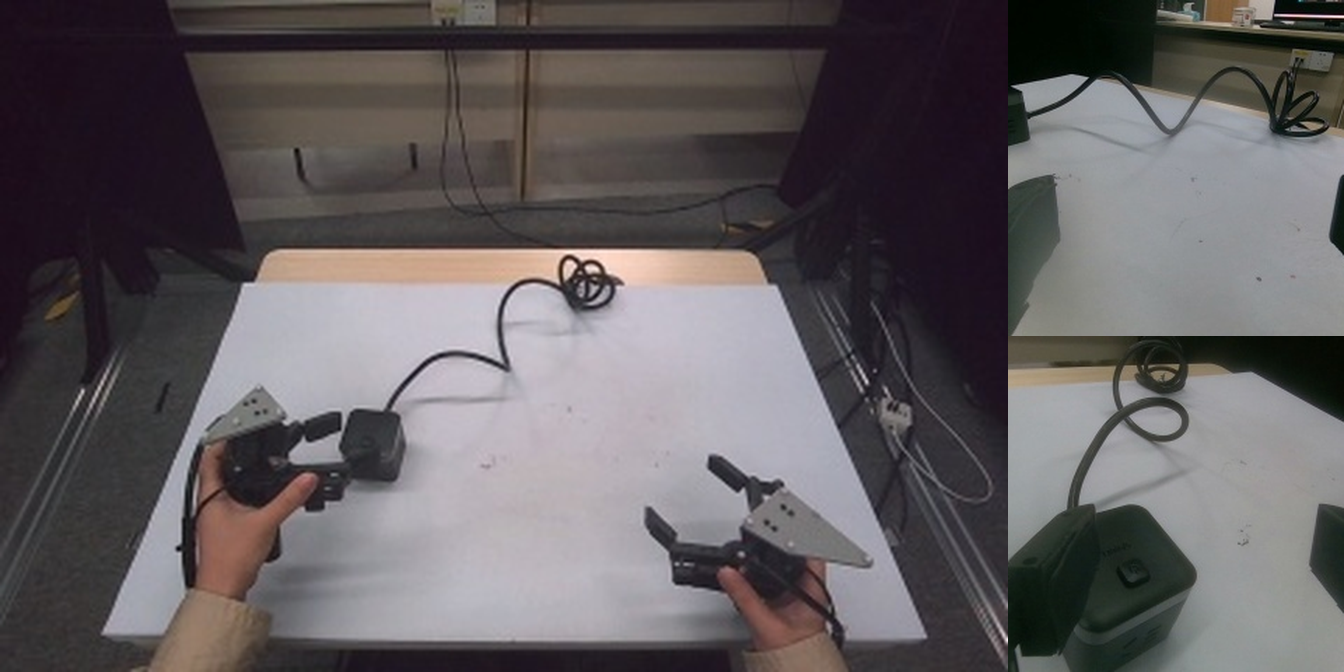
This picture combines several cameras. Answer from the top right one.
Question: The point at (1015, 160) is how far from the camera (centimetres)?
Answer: ~31.0 centimetres

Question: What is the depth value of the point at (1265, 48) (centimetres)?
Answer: ~139.7 centimetres

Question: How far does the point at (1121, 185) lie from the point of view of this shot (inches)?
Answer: ~11.0 inches

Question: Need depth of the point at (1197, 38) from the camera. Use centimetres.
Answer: ~155.5 centimetres

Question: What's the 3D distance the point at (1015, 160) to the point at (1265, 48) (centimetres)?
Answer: ~134.2 centimetres

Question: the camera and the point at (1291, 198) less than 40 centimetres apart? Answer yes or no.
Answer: yes

